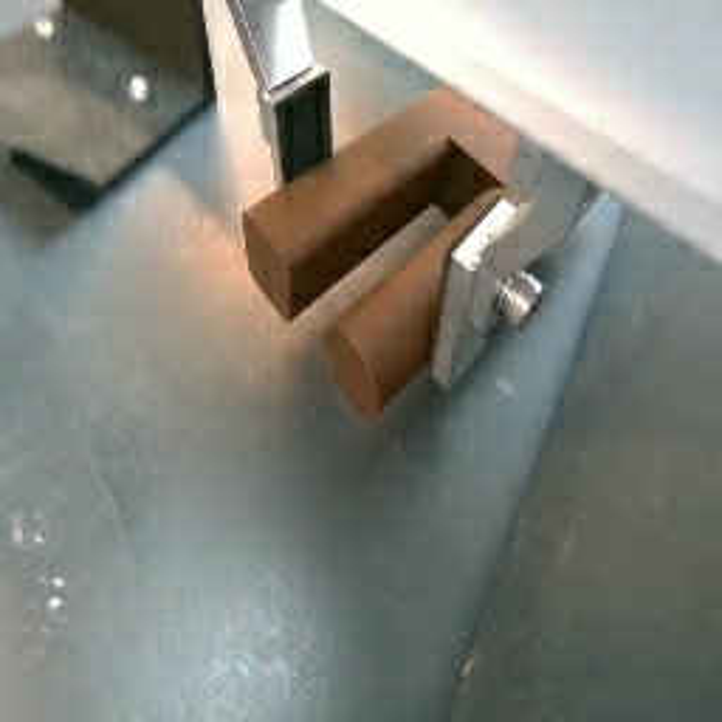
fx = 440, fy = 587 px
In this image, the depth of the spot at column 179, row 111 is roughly 23 centimetres.
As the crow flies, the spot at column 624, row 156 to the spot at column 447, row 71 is 3 centimetres.
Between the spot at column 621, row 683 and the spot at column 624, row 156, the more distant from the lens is the spot at column 621, row 683.
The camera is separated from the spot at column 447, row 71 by 8 centimetres.
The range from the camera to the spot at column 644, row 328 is 16 centimetres.
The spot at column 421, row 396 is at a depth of 17 centimetres.
